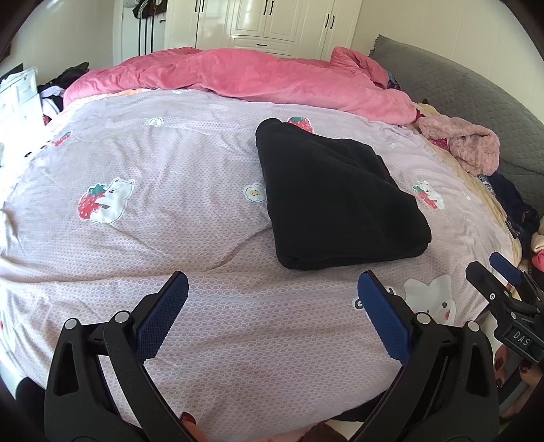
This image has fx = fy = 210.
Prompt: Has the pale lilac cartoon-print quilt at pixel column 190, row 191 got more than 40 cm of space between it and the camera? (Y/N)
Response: N

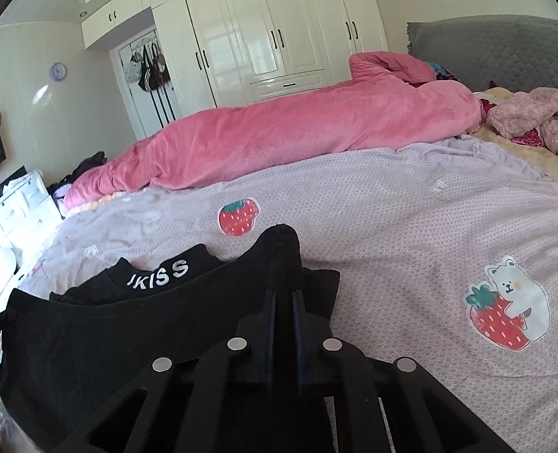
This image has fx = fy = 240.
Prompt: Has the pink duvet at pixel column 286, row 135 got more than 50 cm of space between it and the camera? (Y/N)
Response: N

